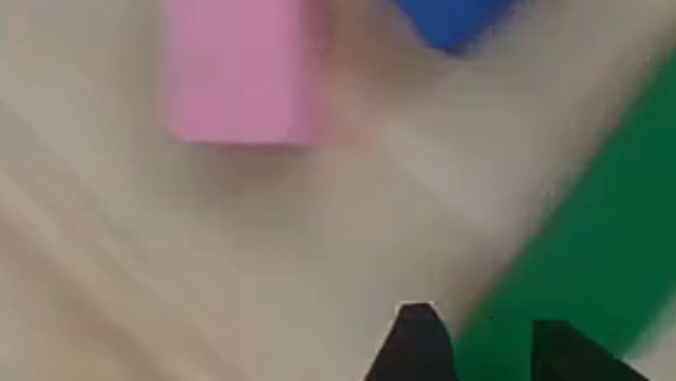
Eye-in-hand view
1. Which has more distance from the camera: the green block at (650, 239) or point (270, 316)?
I'd go with point (270, 316).
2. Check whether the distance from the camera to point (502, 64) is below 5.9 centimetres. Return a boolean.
False
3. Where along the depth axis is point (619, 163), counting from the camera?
The depth is 10.9 centimetres.
